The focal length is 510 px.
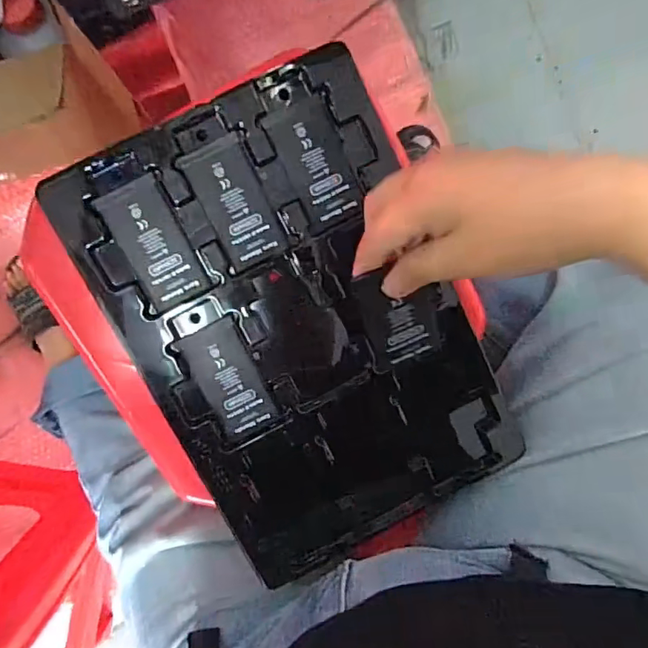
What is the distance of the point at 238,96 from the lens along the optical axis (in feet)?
1.116

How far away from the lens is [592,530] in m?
0.373

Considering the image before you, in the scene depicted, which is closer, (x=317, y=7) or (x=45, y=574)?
(x=45, y=574)

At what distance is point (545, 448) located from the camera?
399 mm

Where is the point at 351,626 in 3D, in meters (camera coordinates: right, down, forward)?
(0.017, 0.185, 0.313)

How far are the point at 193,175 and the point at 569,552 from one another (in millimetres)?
373

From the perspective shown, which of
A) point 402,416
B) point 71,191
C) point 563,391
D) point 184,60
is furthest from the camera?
point 184,60

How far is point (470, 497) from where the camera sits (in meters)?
0.393

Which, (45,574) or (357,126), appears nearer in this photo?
(357,126)

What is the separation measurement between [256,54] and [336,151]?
549 millimetres

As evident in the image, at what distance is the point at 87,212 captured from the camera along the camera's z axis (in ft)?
1.110

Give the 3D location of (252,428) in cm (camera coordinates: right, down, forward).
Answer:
(-5.2, 7.6, 37.5)

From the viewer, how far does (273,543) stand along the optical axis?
38.7 centimetres

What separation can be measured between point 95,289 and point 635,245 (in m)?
0.313

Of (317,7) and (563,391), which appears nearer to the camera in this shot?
(563,391)

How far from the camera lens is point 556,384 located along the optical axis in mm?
428

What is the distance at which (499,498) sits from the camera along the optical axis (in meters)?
0.392

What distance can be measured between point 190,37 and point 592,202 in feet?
2.392

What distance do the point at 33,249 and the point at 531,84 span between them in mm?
872

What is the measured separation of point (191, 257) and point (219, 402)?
0.104 metres

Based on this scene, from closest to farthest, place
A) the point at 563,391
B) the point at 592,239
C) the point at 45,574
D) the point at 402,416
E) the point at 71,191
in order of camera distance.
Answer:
the point at 592,239
the point at 71,191
the point at 402,416
the point at 563,391
the point at 45,574

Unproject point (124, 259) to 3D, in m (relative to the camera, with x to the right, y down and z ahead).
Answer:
(-0.135, -0.044, 0.347)

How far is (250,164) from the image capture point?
1.147 feet
